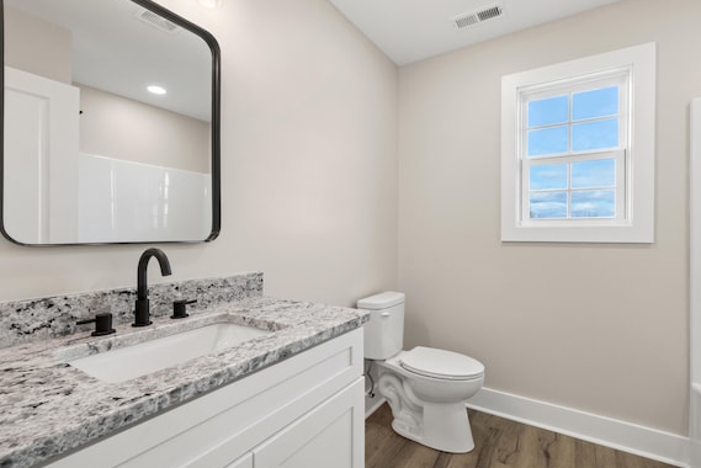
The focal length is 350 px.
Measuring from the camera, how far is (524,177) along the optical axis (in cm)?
229

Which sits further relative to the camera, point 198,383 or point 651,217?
point 651,217

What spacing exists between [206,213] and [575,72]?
2.23m

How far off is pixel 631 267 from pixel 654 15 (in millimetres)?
1405

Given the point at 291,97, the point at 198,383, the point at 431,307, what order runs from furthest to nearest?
1. the point at 431,307
2. the point at 291,97
3. the point at 198,383

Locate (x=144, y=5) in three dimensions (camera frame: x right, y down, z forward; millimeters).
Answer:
(-689, -769, 1184)

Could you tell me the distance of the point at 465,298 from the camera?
245 cm

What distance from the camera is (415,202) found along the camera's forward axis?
8.71 feet

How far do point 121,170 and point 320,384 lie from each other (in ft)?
3.04

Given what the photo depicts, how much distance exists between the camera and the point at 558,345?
2.13 m

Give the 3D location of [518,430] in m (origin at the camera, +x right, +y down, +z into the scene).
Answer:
(1.03, 1.21, 2.13)

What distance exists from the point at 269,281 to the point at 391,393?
1158 mm

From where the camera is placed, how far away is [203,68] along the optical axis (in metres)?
1.36

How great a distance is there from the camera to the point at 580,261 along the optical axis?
2055mm

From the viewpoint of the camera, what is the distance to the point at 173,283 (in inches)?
49.2

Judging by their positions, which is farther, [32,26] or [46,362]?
[32,26]

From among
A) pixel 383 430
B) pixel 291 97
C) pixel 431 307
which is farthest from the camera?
pixel 431 307

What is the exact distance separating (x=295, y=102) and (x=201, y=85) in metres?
0.52

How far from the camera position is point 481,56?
2.36m

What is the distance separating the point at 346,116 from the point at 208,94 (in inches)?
38.1

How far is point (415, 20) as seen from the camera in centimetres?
213

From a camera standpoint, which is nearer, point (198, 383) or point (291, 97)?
point (198, 383)

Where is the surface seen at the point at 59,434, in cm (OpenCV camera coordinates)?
(-41, 28, 52)
